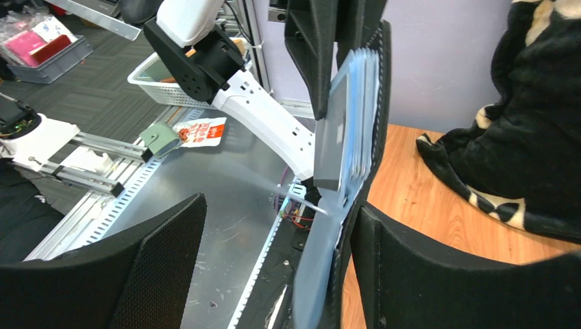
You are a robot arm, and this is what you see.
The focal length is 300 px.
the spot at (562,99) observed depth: 39.9 centimeters
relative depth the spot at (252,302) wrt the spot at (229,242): -7.7 centimeters
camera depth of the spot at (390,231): 9.3 centimeters
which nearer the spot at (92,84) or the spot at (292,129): the spot at (292,129)
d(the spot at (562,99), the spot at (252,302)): 54.6 centimeters
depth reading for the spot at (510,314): 4.5 centimeters
